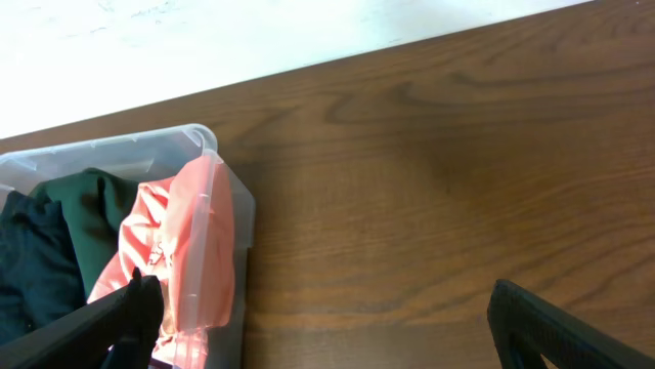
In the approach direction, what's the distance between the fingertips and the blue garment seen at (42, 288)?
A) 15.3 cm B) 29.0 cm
A)
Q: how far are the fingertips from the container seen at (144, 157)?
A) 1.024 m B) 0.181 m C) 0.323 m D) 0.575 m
C)
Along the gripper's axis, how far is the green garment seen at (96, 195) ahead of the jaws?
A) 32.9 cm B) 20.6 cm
B)
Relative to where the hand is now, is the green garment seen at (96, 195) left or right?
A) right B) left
B)
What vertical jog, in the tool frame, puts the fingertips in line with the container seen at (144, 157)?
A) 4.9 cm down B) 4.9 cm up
A)
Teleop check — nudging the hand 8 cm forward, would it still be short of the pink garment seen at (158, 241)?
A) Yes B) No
A)
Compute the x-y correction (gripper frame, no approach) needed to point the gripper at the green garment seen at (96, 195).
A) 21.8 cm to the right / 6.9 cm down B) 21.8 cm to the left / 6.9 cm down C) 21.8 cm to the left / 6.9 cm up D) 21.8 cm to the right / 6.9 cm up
B)
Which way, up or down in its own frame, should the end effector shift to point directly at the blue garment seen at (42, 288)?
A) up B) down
B)
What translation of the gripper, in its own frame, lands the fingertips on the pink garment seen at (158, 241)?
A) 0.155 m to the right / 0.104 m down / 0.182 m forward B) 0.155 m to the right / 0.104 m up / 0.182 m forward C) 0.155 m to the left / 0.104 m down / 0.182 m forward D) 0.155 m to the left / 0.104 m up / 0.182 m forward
C)
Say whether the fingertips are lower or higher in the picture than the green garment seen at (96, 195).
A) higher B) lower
B)
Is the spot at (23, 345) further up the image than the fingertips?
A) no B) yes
A)
